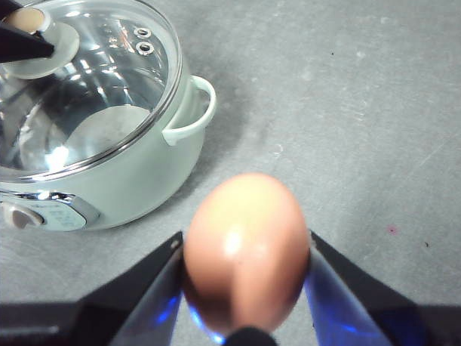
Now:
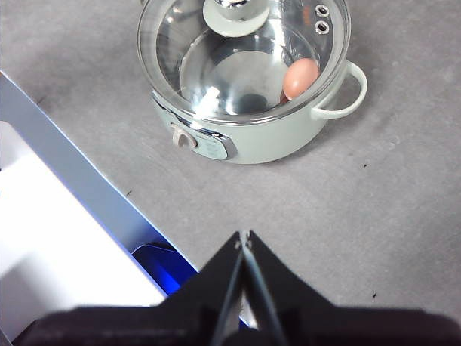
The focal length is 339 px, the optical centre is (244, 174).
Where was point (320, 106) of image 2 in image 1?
[171, 126]
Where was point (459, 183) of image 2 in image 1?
[354, 169]
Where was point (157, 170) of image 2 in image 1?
[14, 272]
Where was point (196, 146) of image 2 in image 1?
[44, 222]
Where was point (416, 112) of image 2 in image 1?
[289, 116]
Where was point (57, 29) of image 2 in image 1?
out of view
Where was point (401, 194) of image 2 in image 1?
[303, 199]
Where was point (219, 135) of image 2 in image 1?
[61, 196]
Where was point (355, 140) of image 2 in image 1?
[240, 161]
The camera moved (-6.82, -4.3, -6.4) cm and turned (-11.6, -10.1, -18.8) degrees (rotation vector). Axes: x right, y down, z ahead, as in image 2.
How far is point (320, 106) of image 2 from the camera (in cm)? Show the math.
Match in image 1: (171, 126)
Lens distortion: small
Without the rotation = (171, 126) rotated by (11.6, 10.1, 18.8) degrees = (260, 43)
Shift in y = 43 − 106 = -63 px
Pixels from centre = 43 − 174 = -131 px
Depth = (focal length × move down − pixels from centre × move ahead) ÷ shift = (339 × (-4.3) − (-131) × (-6.4)) ÷ (-63) = (-1457.7 − 838.4) ÷ (-63) = -2296.1 ÷ (-63) = 36.4 cm
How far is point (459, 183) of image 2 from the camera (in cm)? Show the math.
Match in image 1: (354, 169)
Lens distortion: small
Without the rotation = (354, 169) rotated by (11.6, 10.1, 18.8) degrees = (433, 147)
Shift in y = 147 − 183 = -36 px
Pixels from centre = 147 − 174 = -27 px
Depth = (focal length × move down − pixels from centre × move ahead) ÷ shift = (339 × (-4.3) − (-27) × (-6.4)) ÷ (-36) = (-1457.7 − 172.8) ÷ (-36) = -1630.5 ÷ (-36) = 45.3 cm
